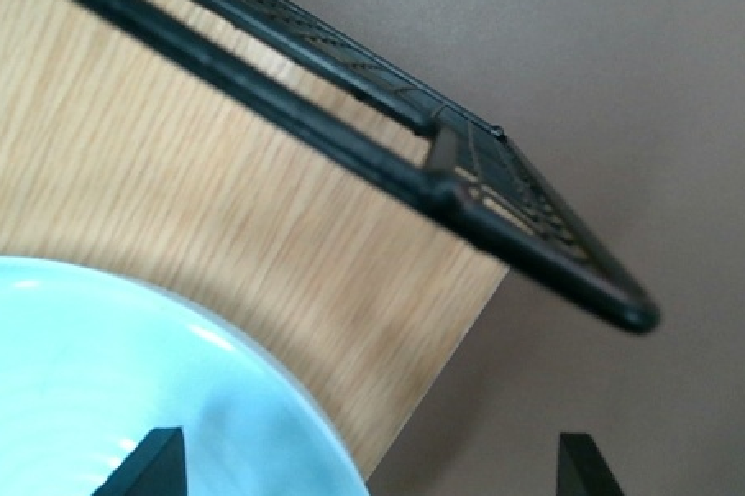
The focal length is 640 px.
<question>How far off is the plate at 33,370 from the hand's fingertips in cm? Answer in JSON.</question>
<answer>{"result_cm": 9.4}</answer>
